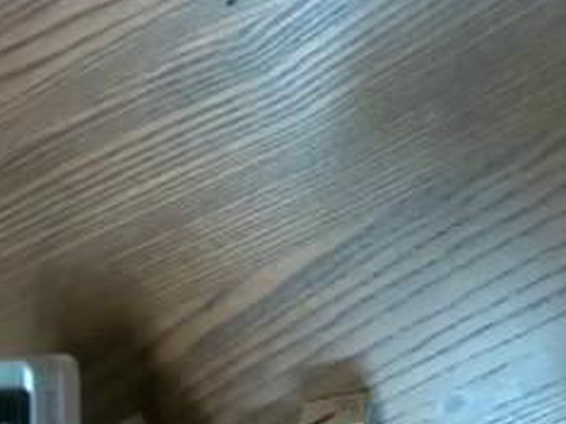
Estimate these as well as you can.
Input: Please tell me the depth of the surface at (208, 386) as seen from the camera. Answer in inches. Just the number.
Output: 14.2
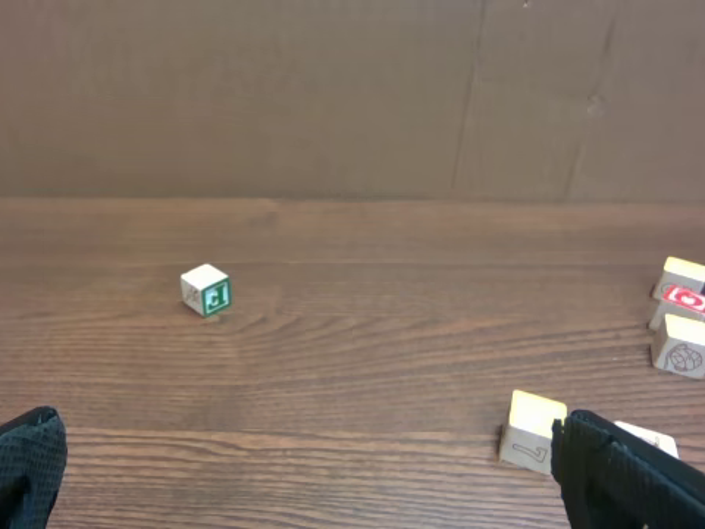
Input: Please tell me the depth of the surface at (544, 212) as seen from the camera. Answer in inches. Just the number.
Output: 24.0
